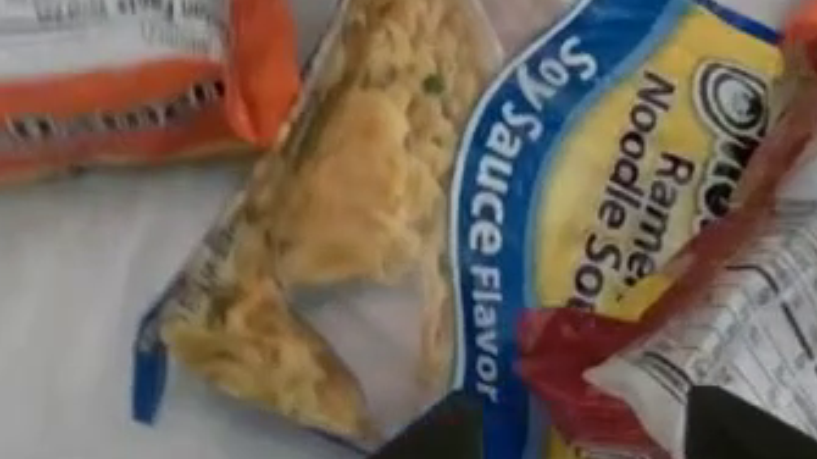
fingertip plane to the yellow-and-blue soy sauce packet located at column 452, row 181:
1.9 in
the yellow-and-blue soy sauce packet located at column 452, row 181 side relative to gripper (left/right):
Left
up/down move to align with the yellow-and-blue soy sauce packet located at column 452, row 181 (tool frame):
0.9 in up
